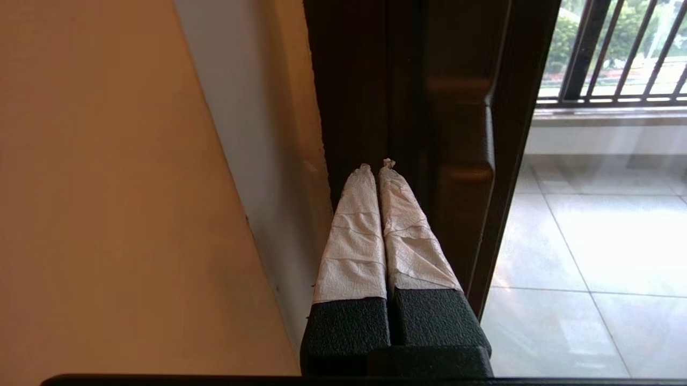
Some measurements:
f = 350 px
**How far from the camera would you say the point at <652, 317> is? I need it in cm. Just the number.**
120.8

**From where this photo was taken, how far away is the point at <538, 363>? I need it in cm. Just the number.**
112.6

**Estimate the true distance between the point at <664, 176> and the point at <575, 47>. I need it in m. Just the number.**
0.809

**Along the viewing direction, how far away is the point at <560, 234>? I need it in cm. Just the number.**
154.7

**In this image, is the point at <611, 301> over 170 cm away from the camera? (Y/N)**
N.

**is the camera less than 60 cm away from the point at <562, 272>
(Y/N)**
N.

